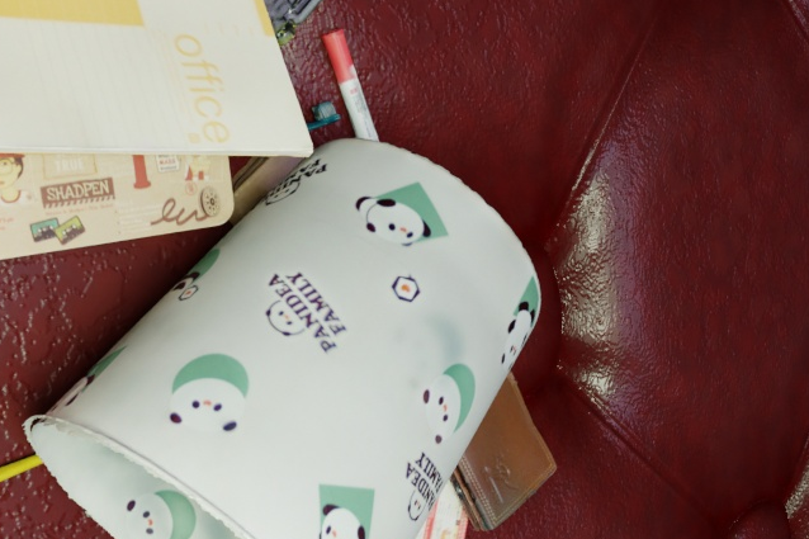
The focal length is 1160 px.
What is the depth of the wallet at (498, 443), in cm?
93.9
